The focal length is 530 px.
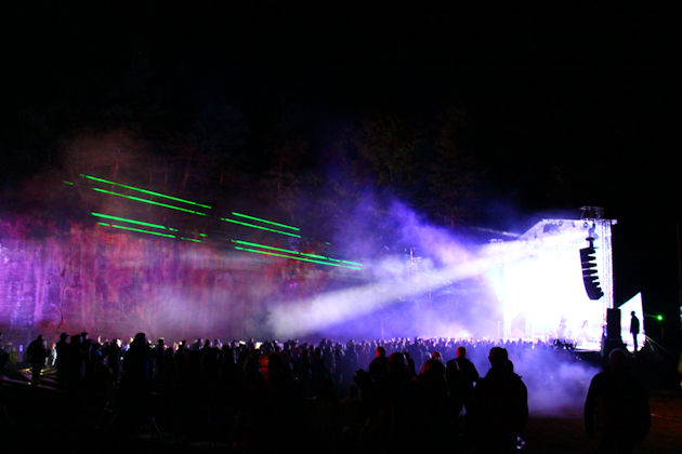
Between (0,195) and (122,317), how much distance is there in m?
8.35

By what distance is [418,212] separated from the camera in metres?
37.1

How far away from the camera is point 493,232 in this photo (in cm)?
3469

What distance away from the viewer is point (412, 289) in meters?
38.8

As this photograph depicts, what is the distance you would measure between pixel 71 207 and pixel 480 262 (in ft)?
84.5

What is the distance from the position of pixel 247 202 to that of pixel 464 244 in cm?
1509

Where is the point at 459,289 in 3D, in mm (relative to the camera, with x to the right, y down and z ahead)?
(8681, 4559, 39000)

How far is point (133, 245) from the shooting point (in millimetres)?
28188

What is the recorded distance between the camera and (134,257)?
28016 mm

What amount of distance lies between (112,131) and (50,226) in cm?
662

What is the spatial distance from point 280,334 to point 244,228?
7.02 meters

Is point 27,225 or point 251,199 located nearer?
point 27,225

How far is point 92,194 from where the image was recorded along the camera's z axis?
28.3 m

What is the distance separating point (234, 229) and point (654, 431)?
25.2 metres

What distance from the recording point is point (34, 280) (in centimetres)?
2488

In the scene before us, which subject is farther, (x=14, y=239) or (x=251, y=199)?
(x=251, y=199)

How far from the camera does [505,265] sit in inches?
1388

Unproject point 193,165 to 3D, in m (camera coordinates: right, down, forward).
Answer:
(-9.27, -3.84, 33.41)

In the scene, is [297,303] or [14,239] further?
[297,303]

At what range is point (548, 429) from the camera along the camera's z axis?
41.1 ft

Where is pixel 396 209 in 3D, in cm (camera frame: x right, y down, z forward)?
(389, -125, 3716)
